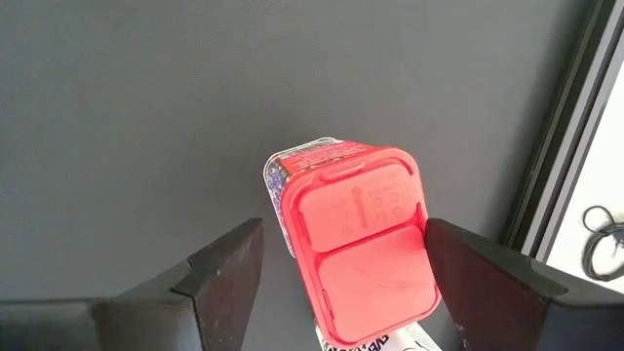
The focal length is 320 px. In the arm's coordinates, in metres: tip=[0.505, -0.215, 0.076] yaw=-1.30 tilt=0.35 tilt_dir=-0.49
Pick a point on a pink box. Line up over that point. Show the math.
Pink box: pixel (356, 239)
Going straight down, the gripper lands at: (344, 231)
Error right in the picture ≈ 0.003 m
Error up in the picture ≈ -0.001 m
Picture right, in the arm's axes = (cos(yaw), sin(yaw)) = (cos(-1.30), sin(-1.30)) = (0.267, -0.964)
Picture up, in the arm's axes = (-sin(yaw), cos(yaw)) = (0.964, 0.267)
Move = error right * picture right + error up * picture up = 0.003 * (0.267, -0.964) + (-0.001) * (0.964, 0.267) = (0.000, -0.003) m
Goal = tip + move = (0.505, -0.215) + (0.000, -0.003) = (0.505, -0.218) m
Distance to move = sqrt(0.000^2 + (-0.003)^2) = 0.003 m
Lined up before moving (within 0.02 m)? 0.003 < 0.02, so yes
